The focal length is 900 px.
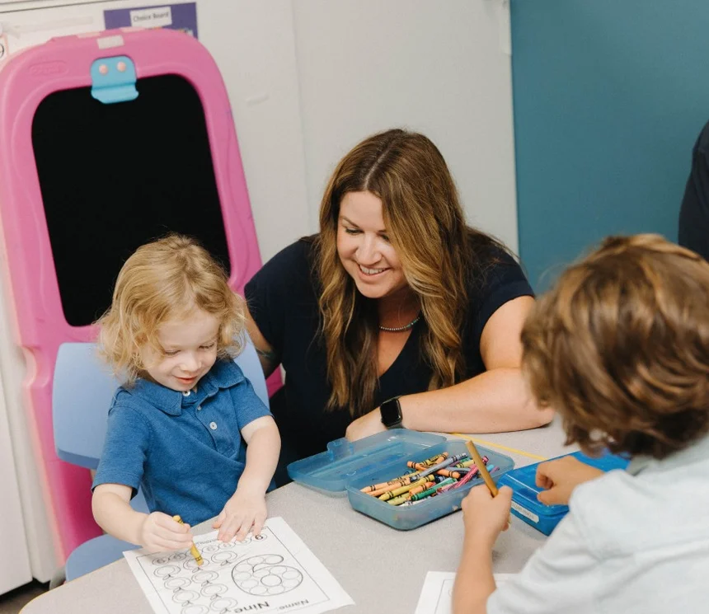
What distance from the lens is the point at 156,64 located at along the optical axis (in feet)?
6.67

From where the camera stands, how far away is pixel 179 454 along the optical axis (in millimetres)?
1479

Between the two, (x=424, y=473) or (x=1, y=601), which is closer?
(x=424, y=473)

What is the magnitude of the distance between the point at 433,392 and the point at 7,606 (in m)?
1.34

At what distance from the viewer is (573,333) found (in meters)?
0.86

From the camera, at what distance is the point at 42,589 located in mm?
2330

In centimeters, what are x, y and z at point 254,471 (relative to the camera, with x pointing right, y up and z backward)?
(-16, -26, -143)

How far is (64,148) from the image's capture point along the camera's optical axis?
194 centimetres

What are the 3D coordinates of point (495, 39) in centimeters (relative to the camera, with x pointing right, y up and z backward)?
(48, 92, -306)

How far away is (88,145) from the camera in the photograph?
1.98 metres

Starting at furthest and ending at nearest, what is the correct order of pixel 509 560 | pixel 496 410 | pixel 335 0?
1. pixel 335 0
2. pixel 496 410
3. pixel 509 560

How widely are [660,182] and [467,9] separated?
85 centimetres

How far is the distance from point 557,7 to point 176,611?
2437 millimetres

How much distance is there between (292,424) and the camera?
1.93 meters

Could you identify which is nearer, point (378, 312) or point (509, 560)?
point (509, 560)

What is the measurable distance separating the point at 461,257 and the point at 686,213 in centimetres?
77

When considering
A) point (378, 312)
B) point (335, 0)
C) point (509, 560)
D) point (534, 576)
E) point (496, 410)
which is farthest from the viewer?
point (335, 0)

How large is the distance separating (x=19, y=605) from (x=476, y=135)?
6.66 feet

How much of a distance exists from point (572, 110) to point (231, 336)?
6.18 ft

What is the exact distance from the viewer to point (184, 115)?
2119 mm

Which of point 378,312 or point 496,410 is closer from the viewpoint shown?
point 496,410

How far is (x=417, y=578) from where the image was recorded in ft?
3.72

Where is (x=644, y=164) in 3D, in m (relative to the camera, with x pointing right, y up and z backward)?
(0.92, 0.45, -2.84)
